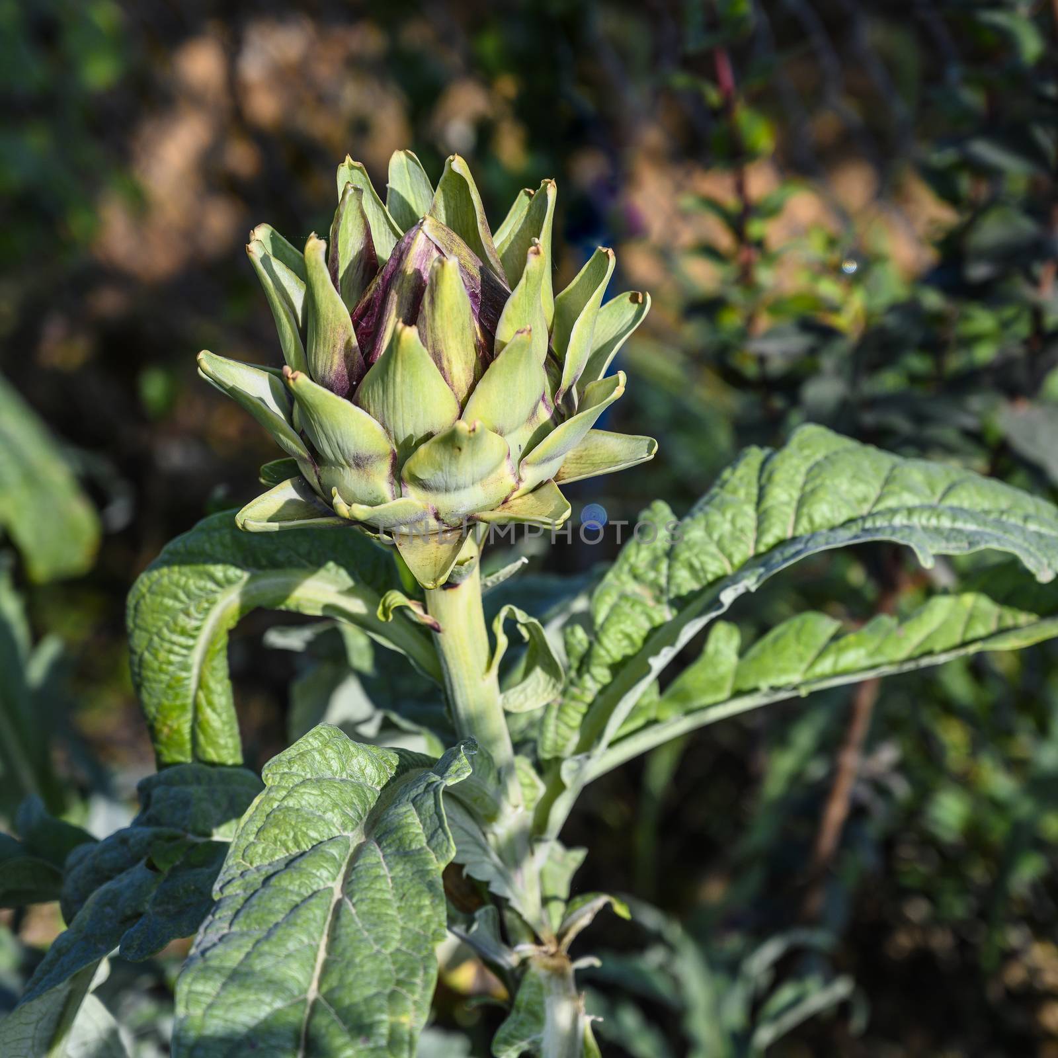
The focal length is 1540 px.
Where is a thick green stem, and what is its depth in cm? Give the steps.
Location: (484, 719)
Edge pixels: (471, 545), (544, 935)
Size in pixels = √((544 − 471)² + (935 − 545)²) = 397 px
Real size ≈ 9.8 cm
Distance = focal length × real size / size in pixels = 1540 × 9.8 / 397 = 38.0 cm
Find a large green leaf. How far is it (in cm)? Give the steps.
Location: (230, 592)
Edge pixels: (135, 680), (378, 546)
Size in pixels = √((378 − 135)² + (680 − 546)²) = 277 px
Real size ≈ 7.2 cm
Distance = focal length × real size / size in pixels = 1540 × 7.2 / 277 = 40.0 cm
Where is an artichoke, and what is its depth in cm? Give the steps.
Location: (431, 366)
Edge pixels: (237, 516), (647, 296)
Size in pixels = √((647 − 237)² + (516 − 296)²) = 465 px
Real size ≈ 10.4 cm
Distance = focal length × real size / size in pixels = 1540 × 10.4 / 465 = 34.4 cm
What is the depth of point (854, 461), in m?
0.412
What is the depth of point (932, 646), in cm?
41.3
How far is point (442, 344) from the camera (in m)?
0.339
